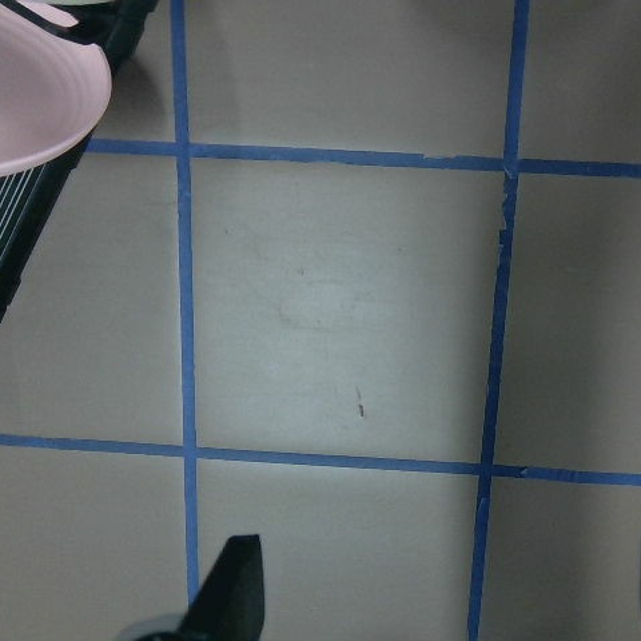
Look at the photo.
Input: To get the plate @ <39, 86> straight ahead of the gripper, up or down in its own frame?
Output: You'd move up.
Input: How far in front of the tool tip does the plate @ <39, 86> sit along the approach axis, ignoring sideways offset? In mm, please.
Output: 266 millimetres from the fingertips.
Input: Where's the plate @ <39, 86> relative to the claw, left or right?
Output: Looks like left.
